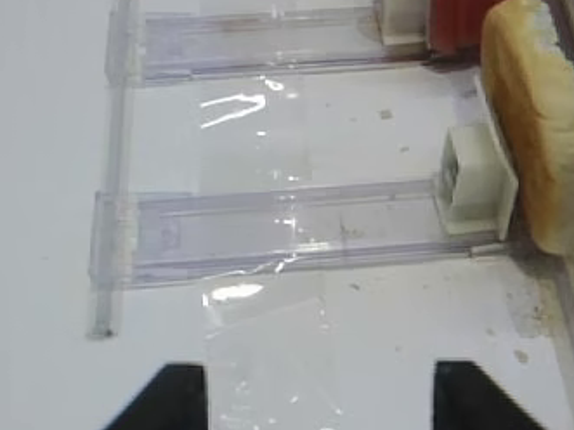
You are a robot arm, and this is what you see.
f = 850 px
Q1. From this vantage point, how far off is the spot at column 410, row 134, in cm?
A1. approx. 39 cm

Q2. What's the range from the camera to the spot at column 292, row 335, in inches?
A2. approx. 13 in

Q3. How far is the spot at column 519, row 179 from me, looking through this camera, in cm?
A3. approx. 32 cm

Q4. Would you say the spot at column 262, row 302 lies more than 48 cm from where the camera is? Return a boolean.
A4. false

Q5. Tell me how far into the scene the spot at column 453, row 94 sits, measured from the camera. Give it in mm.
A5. approx. 406 mm

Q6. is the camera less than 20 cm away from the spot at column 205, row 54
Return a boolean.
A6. false

